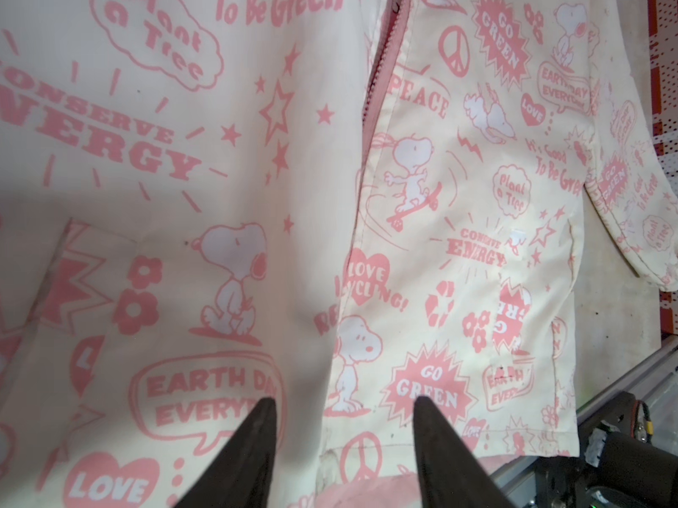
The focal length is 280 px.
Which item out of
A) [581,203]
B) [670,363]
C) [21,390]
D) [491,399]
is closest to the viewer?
[21,390]

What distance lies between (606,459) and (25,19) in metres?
0.484

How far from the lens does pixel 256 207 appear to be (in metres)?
0.135

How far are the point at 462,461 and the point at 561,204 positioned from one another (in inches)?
10.06

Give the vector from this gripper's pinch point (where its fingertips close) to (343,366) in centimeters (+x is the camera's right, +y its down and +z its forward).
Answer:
(0.1, 1.0, 6.6)

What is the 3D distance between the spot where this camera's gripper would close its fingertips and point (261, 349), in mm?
56

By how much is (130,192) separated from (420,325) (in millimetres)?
163

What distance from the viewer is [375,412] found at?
0.570 feet

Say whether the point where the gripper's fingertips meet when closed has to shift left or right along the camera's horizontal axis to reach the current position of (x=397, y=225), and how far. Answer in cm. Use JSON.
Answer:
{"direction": "right", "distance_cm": 3.4}

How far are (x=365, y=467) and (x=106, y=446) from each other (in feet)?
0.429

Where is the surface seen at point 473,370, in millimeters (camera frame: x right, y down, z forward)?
(99, 80, 209)

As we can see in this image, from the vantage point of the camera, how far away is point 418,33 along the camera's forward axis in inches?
6.75

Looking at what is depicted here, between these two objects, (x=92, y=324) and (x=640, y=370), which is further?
(x=640, y=370)

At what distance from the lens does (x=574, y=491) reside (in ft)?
0.899

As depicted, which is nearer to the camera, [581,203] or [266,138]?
[266,138]

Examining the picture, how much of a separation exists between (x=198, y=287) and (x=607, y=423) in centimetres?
42.9

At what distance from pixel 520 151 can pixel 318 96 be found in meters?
0.174

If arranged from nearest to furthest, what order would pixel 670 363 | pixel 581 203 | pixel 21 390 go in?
1. pixel 21 390
2. pixel 581 203
3. pixel 670 363

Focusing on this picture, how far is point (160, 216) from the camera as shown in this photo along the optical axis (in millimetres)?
117

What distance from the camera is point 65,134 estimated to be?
10.0 cm

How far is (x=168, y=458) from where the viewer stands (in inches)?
4.88

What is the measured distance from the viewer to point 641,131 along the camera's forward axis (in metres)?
0.358

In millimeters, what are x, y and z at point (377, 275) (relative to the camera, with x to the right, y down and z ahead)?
(23, 12, 167)

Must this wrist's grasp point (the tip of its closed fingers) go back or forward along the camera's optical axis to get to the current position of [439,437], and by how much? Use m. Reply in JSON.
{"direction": "back", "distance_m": 0.021}

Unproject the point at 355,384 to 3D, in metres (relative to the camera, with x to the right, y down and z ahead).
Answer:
(0.010, 0.070, 0.166)

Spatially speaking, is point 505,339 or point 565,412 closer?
point 505,339

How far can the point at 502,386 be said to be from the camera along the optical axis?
22.4 centimetres
